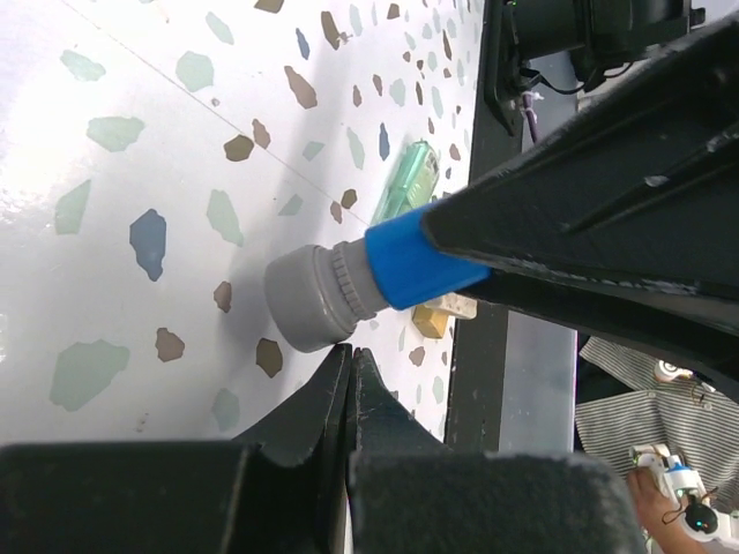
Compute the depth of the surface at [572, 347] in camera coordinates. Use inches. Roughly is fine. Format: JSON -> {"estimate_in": 30}
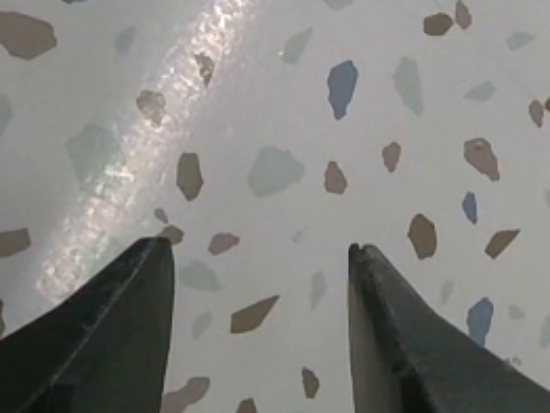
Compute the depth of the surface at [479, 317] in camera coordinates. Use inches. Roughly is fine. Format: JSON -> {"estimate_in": 12}
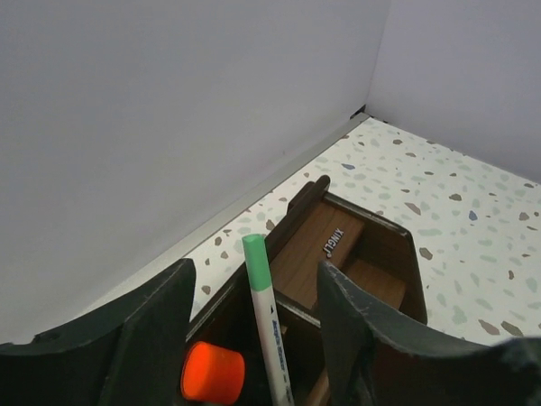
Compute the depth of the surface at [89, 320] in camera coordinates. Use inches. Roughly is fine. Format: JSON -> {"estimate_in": 3}
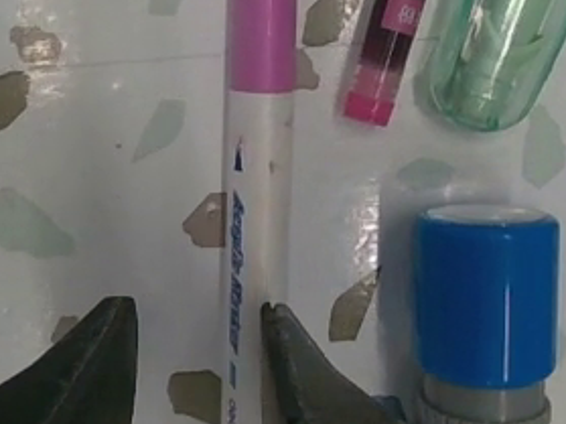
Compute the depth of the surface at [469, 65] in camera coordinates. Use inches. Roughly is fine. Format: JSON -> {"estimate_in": 6}
